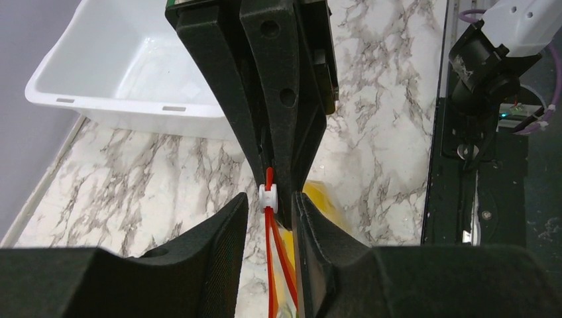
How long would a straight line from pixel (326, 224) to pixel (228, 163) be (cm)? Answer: It comes to 43.5 centimetres.
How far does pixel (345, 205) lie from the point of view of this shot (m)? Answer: Somewhere near 0.447 metres.
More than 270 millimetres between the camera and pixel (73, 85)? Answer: Yes.
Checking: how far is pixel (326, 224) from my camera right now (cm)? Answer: Estimated at 9.9 centimetres.
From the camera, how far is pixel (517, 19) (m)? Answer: Roughly 0.307 metres.
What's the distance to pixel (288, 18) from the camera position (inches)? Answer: 4.4 inches or so.
